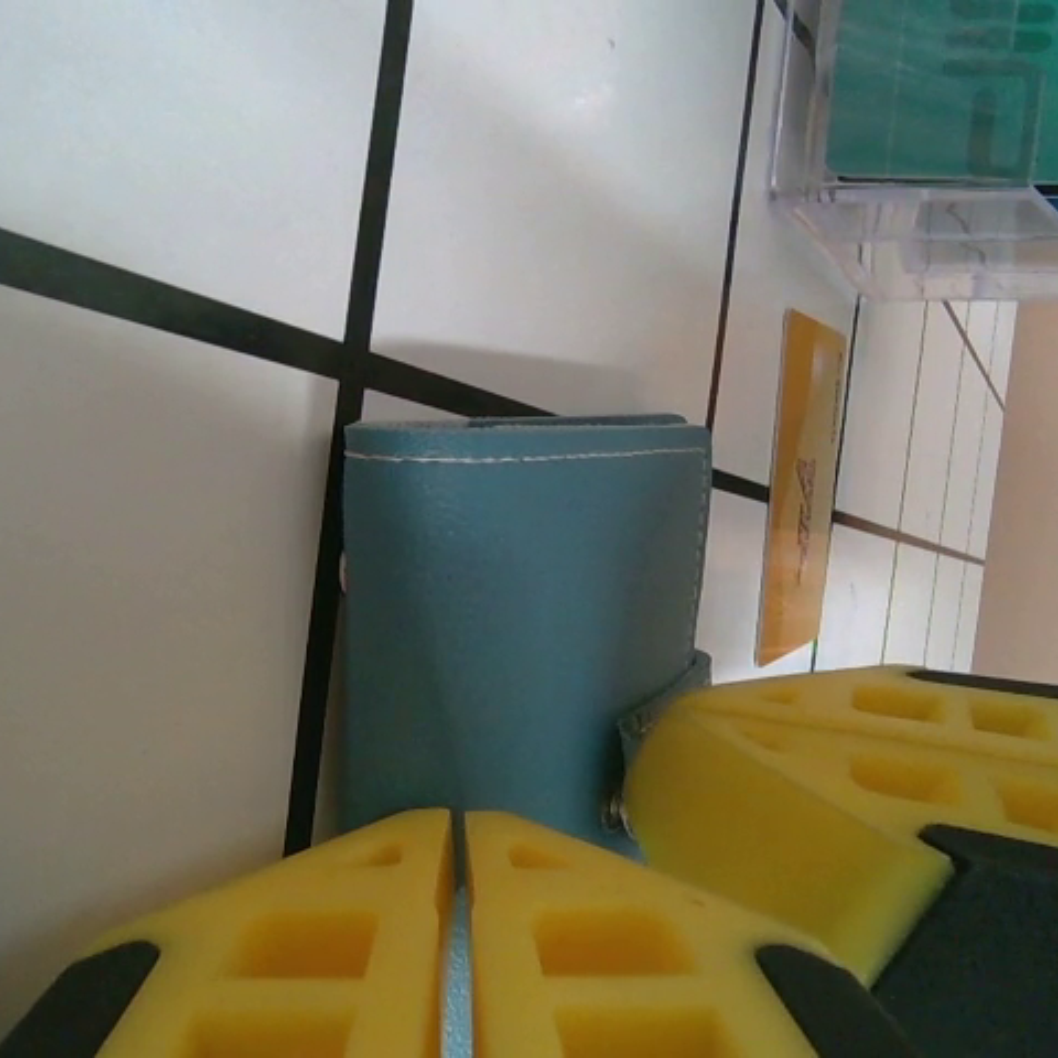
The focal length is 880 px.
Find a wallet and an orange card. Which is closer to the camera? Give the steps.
Wallet: pixel (523, 552), depth: about 9.5 cm
Orange card: pixel (816, 351), depth: about 22.1 cm
Depths: 9.5 < 22.1
Answer: wallet
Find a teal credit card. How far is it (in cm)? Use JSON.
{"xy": [955, 89], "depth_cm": 17.6}
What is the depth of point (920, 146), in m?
0.18
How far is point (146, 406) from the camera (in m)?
0.07
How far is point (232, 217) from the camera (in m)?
0.08
